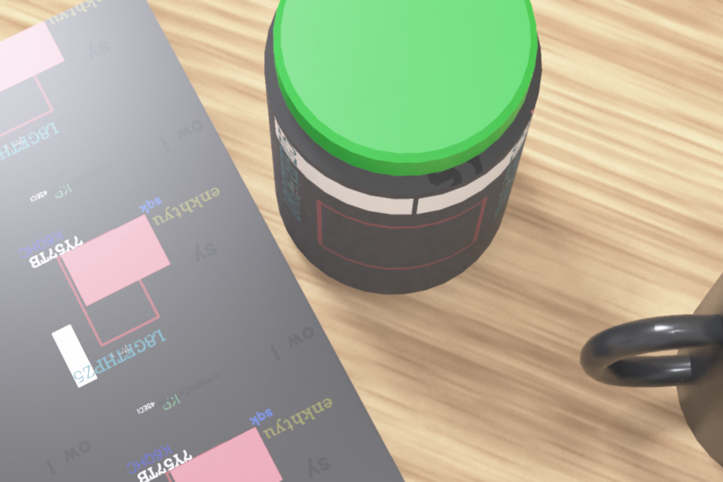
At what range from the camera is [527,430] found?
0.632 m

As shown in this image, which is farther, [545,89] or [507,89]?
[545,89]

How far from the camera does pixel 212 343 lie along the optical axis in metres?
0.627

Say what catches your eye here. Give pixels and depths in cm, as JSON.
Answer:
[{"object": "jar", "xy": [398, 132], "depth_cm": 51.7}]

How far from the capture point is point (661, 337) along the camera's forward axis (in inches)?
22.06

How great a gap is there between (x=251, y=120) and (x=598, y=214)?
0.119 meters

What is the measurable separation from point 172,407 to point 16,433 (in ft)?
0.161

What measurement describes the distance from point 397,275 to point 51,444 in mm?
120

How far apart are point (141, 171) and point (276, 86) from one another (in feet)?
0.380

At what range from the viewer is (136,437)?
0.619m

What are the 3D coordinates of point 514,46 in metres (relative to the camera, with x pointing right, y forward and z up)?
(0.040, 0.524, 0.051)

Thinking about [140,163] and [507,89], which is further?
[140,163]

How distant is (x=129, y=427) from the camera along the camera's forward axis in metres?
0.620

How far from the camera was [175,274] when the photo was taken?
63.3 centimetres

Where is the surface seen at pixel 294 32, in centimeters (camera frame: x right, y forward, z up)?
(-1.8, 52.4, 5.5)

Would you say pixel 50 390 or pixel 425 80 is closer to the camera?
pixel 425 80

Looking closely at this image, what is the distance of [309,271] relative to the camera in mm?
646

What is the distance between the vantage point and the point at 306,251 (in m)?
0.633
